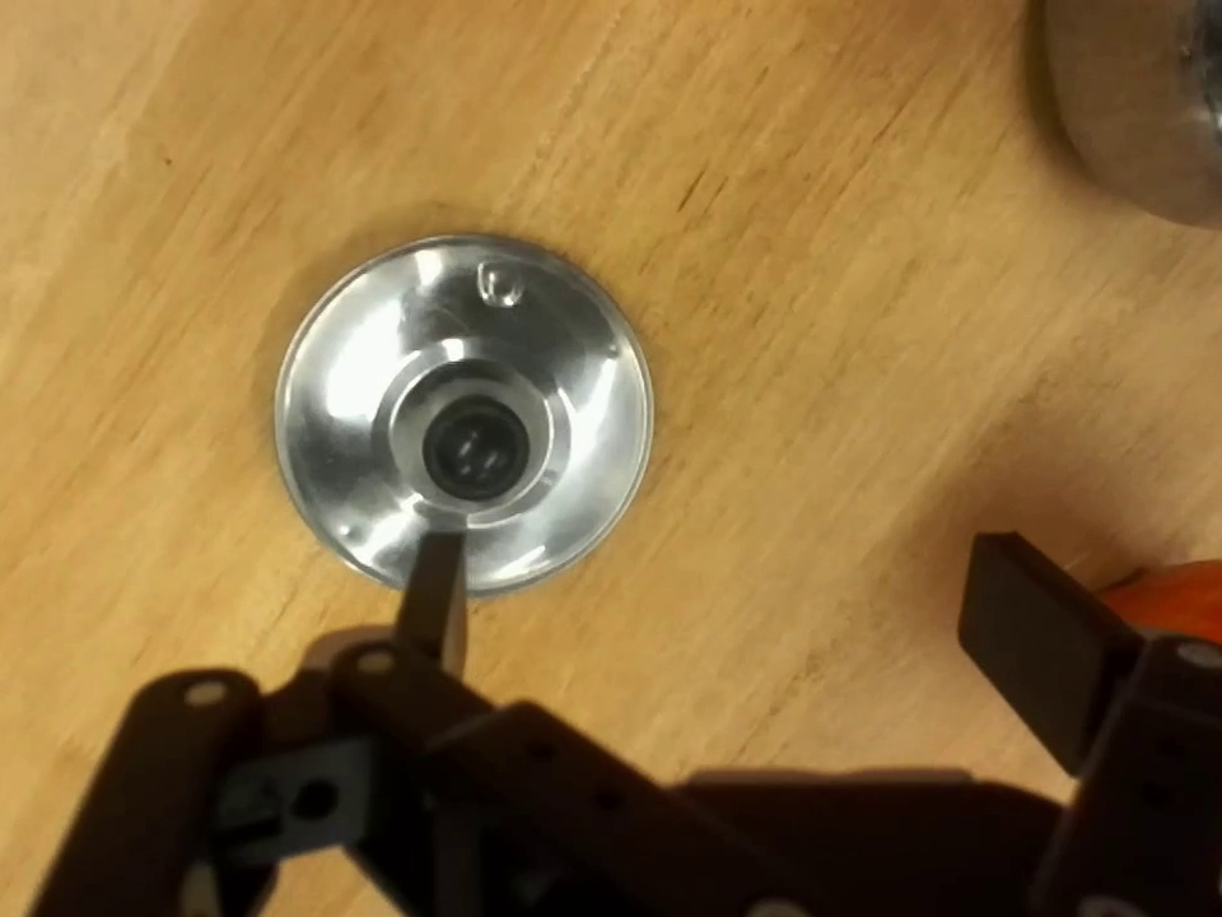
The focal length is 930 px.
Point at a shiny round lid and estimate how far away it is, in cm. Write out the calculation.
Location: (465, 399)
Opposite edges: (275, 415), (651, 415)
Size in pixels = 651 − 275 = 376 px
Physical size ≈ 9.4 cm
Distance from the camera = focal length × physical size ÷ size in pixels = 930 × 9.4 ÷ 376 = 23.2 cm
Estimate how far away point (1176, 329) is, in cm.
27.1
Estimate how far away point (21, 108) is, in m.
0.204
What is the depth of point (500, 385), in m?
0.224
